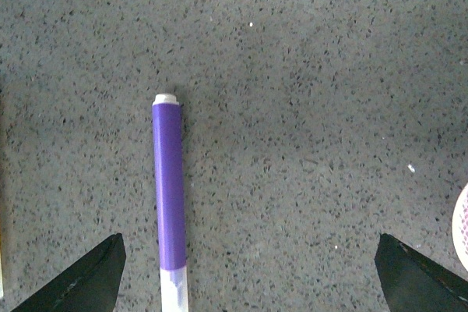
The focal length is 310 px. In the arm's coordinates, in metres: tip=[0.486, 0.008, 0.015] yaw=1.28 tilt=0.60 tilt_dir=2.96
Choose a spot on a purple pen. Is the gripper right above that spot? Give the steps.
Purple pen: at (166, 108)
Spot straight below the gripper: (242, 227)
Error right in the image ~ -0.043 m
Error up in the image ~ 0.064 m
Image right, in the arm's axes = (cos(yaw), sin(yaw)) = (cos(1.28), sin(1.28)) = (0.287, 0.958)
Image up, in the arm's axes = (-sin(yaw), cos(yaw)) = (-0.958, 0.287)
Move = error right * image right + error up * image up = -0.043 * (0.287, 0.958) + 0.064 * (-0.958, 0.287) = (-0.074, -0.023) m
New position = tip + move = (0.486, 0.008) + (-0.074, -0.023) = (0.412, -0.015) m
Length of the move = sqrt((-0.074)**2 + (-0.023)**2) = 0.077 m
Lined up (within 0.02 m)? 0.077 >= 0.02, so no
